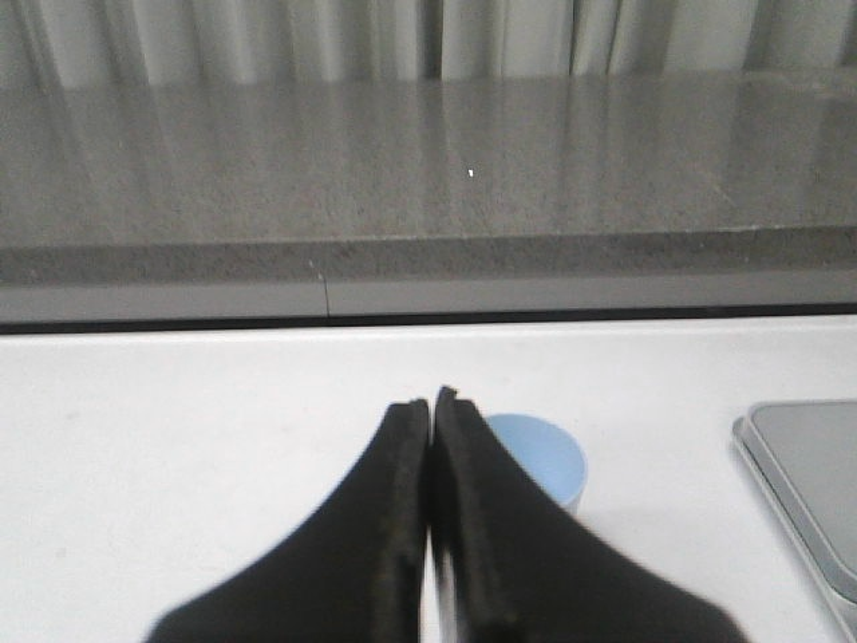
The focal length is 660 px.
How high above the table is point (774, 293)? 0.02 m
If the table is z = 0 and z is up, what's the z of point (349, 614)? 0.29 m
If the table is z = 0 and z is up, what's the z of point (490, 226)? 0.09 m
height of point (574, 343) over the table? 0.00 m
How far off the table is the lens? 0.34 m
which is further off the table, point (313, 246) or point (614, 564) Point (614, 564)
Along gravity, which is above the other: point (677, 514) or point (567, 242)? Point (567, 242)
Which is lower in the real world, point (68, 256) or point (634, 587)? Point (68, 256)
